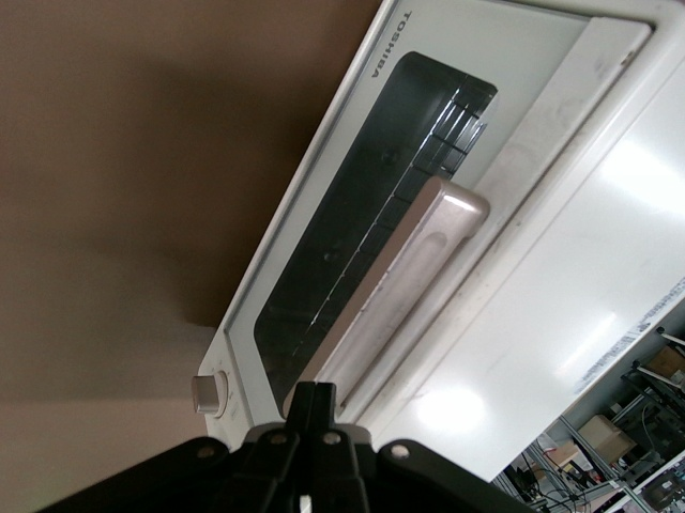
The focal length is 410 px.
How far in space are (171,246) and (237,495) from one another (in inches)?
11.10

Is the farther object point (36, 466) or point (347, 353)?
point (36, 466)

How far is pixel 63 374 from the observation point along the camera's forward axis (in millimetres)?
356

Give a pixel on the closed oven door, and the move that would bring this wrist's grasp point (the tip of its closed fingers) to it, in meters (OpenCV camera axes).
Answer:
(363,229), offset (0.019, -0.070, 0.088)

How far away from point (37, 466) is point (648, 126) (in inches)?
21.82

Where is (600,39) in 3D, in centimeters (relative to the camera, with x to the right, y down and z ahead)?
(8.9, -7.7, 14.4)

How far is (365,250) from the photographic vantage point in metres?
0.238

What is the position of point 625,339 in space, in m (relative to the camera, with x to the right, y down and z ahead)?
(0.188, 0.056, 0.276)

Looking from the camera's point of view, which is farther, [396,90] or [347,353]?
[396,90]

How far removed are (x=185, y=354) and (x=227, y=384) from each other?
101 millimetres

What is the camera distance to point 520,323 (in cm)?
19.4

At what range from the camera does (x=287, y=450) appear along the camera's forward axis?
0.103 metres

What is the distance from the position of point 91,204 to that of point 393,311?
231 millimetres

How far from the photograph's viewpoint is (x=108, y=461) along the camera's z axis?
0.449m

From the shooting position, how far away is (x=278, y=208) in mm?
315

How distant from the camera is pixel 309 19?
0.273m

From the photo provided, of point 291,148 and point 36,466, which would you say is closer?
point 291,148

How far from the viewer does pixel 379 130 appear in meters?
0.243
